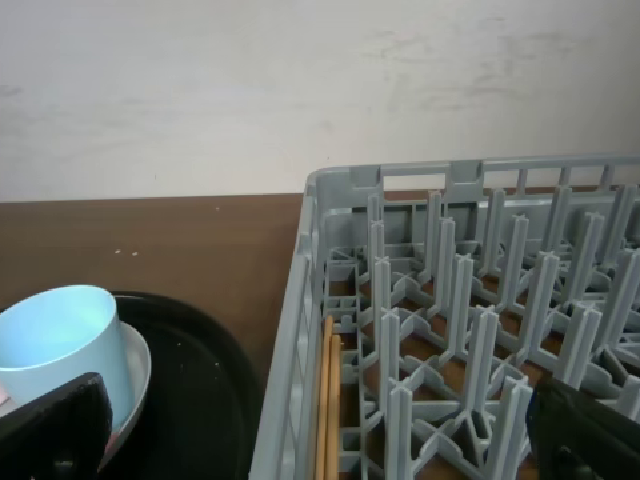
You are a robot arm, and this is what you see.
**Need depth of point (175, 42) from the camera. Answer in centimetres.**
I'd estimate 55 cm.

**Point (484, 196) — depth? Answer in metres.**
Looks like 0.43 m.

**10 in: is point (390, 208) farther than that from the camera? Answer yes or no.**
yes

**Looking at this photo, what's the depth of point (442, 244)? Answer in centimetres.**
About 34 cm.

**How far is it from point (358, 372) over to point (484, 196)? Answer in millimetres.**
They're about 230 mm apart.

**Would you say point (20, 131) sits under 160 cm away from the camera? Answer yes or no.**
yes

